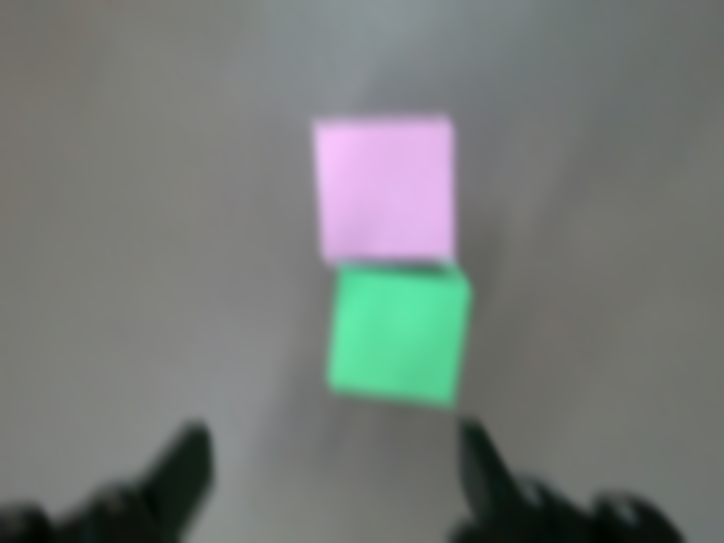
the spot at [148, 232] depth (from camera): 26.1 cm
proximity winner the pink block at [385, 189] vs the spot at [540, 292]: The pink block at [385, 189]
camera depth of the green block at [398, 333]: 19.8 cm
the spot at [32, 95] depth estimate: 25.0 cm
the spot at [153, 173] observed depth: 25.4 cm
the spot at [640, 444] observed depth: 26.6 cm
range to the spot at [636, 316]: 25.1 cm
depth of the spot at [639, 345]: 25.4 cm
